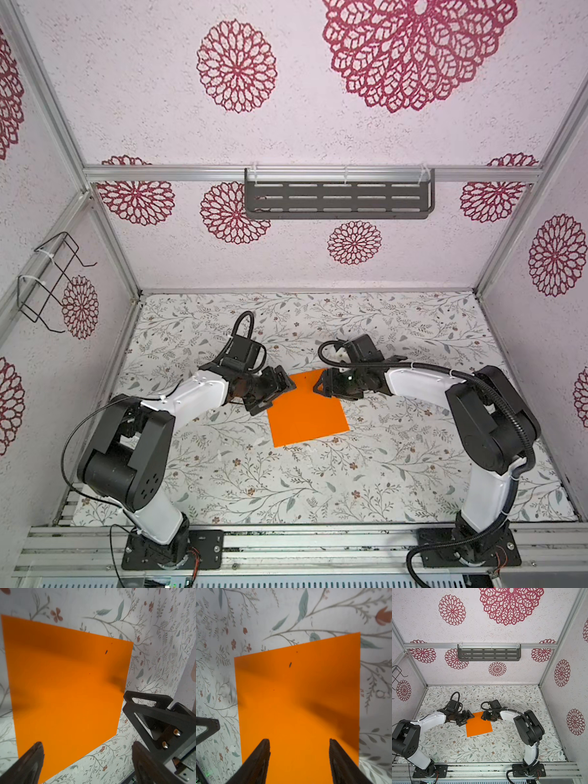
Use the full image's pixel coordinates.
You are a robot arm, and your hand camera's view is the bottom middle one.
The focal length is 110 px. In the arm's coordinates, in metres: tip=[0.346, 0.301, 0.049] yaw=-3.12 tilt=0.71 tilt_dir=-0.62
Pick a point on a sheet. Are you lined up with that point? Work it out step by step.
Sheet: pixel (297, 697)
Going straight down, the gripper lands at: (314, 731)
Offset right in the picture ≈ -0.021 m
Offset up in the picture ≈ 0.031 m
Picture right, in the arm's axes = (cos(yaw), sin(yaw)) = (cos(-3.12), sin(-3.12)) = (-1.000, -0.022)
Picture up, in the arm's axes = (-sin(yaw), cos(yaw)) = (0.022, -1.000)
Move = offset right × picture right + offset up × picture up = -0.021 × (-1.000, -0.022) + 0.031 × (0.022, -1.000) = (0.022, -0.031) m
Target = tip + move = (0.346, 0.301) + (0.022, -0.031) = (0.368, 0.270) m
Distance to move = √(0.022² + (-0.031)²) = 0.038 m
Lined up (within 0.02 m)? 0.038 ≥ 0.02, so no
